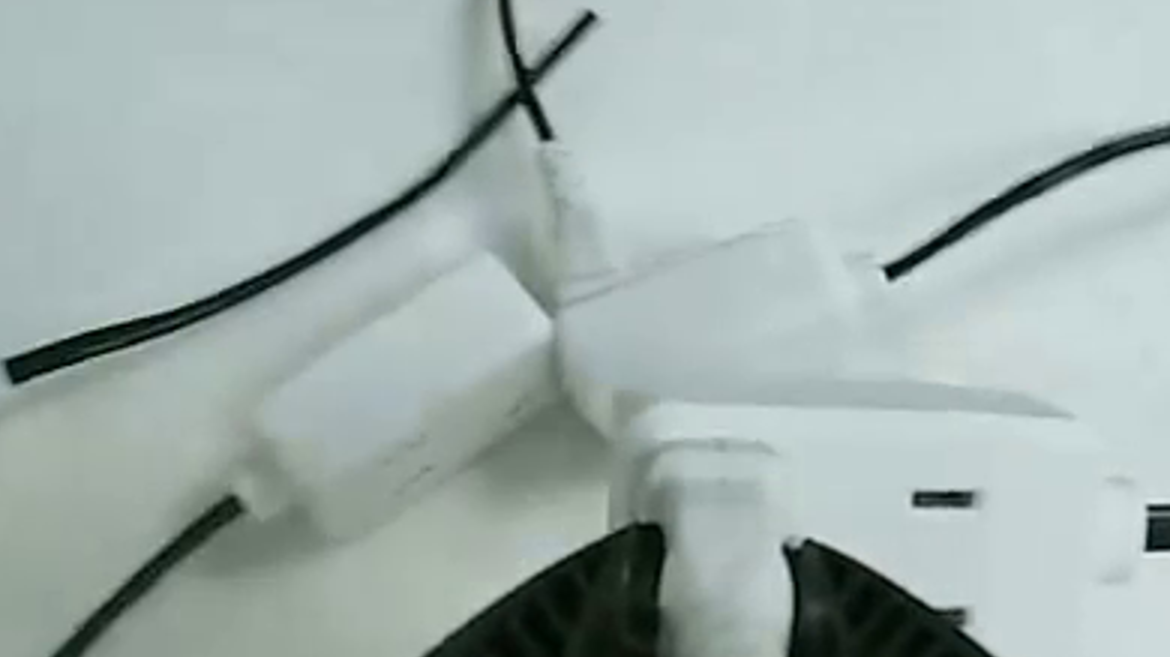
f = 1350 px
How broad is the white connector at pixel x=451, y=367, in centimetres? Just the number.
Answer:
2.9
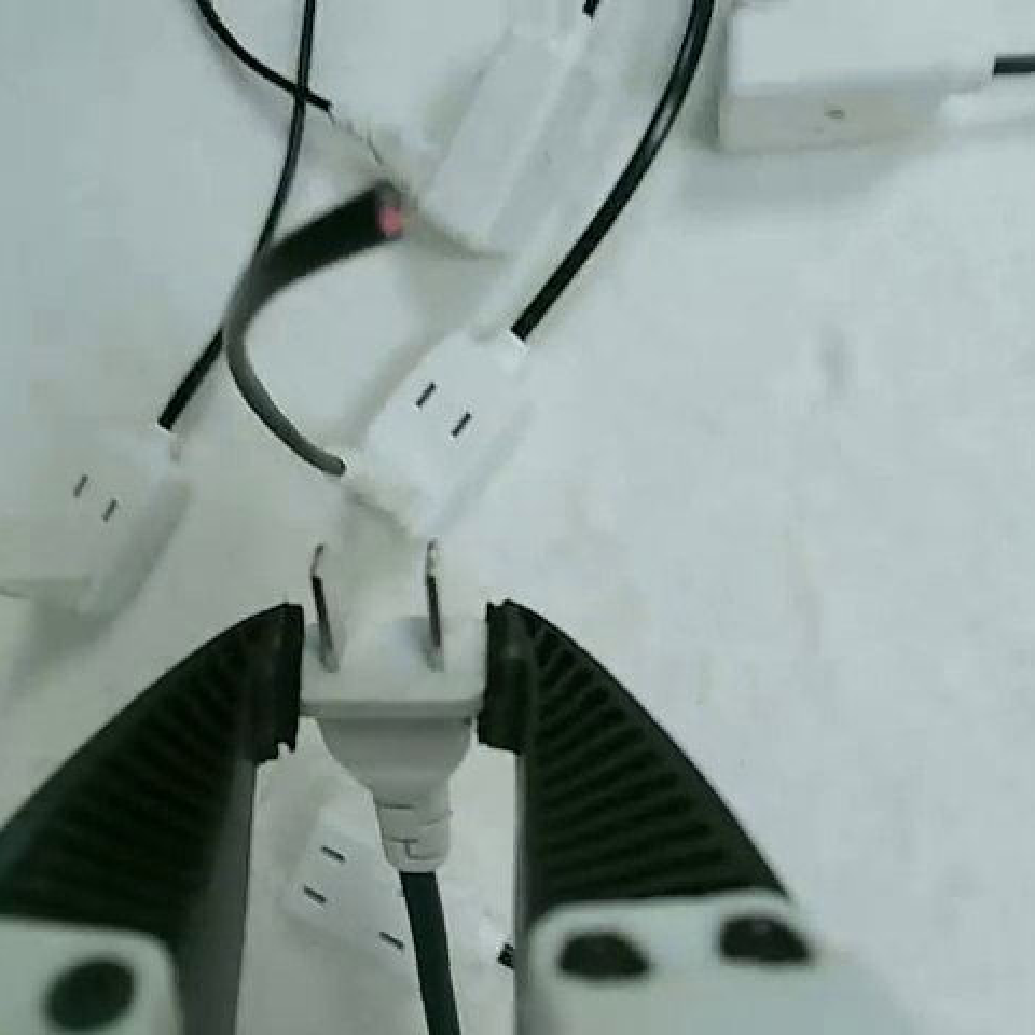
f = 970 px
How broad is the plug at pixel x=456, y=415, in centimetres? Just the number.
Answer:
3.4
